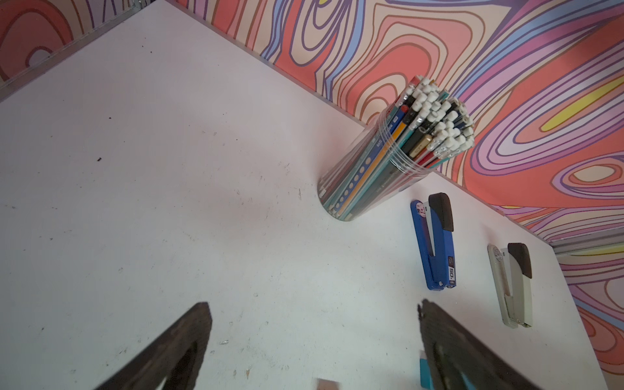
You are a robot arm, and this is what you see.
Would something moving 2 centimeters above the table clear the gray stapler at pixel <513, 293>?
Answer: no
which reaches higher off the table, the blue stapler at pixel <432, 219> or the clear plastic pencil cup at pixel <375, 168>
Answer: clear plastic pencil cup
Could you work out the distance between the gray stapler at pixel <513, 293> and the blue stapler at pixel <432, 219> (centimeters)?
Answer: 22.2
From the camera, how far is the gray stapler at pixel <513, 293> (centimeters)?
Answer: 41.0
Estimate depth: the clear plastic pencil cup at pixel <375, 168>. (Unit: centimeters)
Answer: 23.9
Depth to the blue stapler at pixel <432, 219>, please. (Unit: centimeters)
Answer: 37.5
